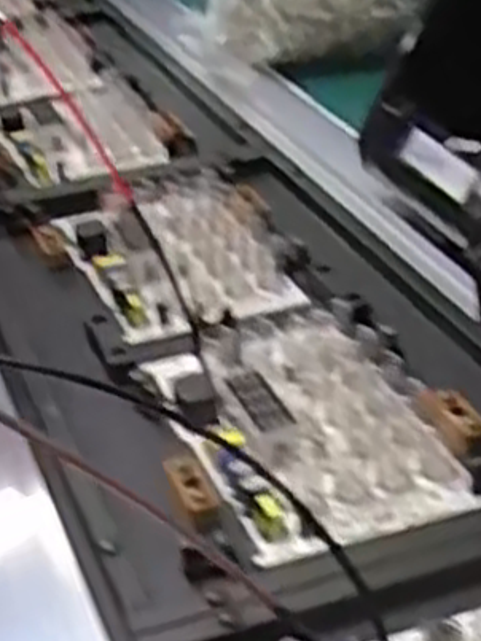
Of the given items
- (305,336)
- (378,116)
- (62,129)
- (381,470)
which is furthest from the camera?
(62,129)

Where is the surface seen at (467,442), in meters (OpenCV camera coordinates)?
(0.086, 0.047, 0.429)

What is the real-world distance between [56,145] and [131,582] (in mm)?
393

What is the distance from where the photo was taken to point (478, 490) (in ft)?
1.36

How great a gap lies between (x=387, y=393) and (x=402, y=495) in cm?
4.9

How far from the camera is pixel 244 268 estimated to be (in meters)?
0.57

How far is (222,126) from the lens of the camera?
2.310ft

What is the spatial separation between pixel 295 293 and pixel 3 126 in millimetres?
305

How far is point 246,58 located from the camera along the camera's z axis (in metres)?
0.78

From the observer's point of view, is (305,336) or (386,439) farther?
(305,336)

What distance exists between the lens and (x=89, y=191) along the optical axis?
641 mm

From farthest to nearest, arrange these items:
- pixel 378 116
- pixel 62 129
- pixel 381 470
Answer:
pixel 62 129 → pixel 378 116 → pixel 381 470

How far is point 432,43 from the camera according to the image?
1.929 feet

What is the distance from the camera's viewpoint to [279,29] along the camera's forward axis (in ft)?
2.56

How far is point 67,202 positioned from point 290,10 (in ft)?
0.87

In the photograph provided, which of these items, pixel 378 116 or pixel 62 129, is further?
pixel 62 129

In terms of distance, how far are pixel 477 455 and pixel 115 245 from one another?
0.25m

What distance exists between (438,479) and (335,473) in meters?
0.04

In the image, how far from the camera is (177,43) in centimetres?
83.1

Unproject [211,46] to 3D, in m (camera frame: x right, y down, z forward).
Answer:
(-0.021, -0.189, 0.798)

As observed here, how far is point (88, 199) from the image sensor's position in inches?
24.95

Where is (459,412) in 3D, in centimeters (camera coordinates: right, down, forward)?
(8.5, 3.6, 44.1)
